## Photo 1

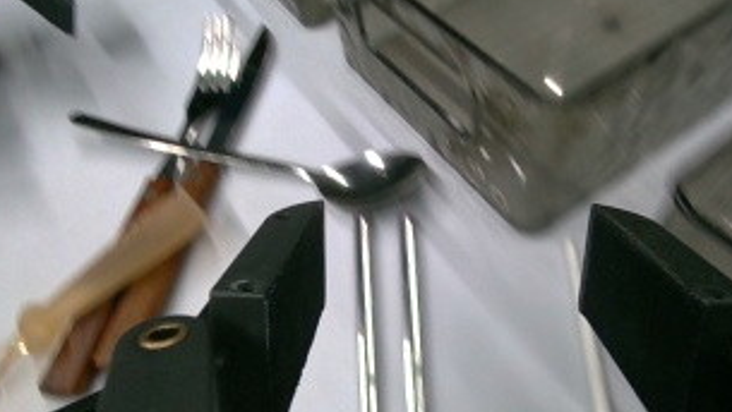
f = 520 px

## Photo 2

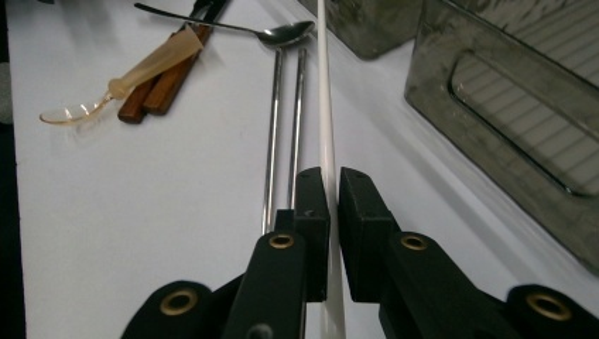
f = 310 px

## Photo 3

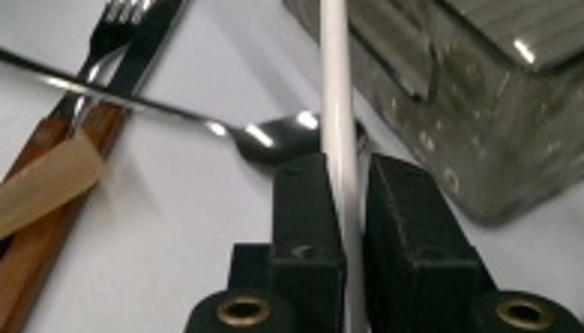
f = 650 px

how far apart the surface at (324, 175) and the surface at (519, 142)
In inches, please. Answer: 4.3 in
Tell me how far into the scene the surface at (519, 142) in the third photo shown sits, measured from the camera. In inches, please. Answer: 7.3 in
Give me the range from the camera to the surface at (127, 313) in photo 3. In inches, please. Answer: 8.4 in
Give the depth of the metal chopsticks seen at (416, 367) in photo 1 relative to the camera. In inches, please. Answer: 7.3 in
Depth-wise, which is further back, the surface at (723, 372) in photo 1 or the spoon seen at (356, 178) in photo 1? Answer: the spoon seen at (356, 178) in photo 1
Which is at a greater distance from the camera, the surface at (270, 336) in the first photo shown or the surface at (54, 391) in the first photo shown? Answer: the surface at (54, 391) in the first photo shown
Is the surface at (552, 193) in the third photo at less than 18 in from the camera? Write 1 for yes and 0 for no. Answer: 1
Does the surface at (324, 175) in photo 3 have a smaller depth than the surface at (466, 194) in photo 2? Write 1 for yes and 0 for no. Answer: 1
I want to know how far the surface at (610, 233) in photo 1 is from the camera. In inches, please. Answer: 3.5 in
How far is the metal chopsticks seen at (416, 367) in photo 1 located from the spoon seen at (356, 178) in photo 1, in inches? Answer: 3.3 in
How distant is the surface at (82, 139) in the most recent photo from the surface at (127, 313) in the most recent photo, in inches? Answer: 2.4 in
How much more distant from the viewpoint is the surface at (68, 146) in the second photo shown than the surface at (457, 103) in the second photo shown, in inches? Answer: 2.4 in
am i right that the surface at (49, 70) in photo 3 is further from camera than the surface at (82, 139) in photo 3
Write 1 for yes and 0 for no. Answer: 1
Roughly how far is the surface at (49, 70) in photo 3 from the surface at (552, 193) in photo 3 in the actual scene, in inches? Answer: 8.0 in
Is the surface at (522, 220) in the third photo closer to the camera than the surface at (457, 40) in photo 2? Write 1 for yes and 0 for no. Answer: 0
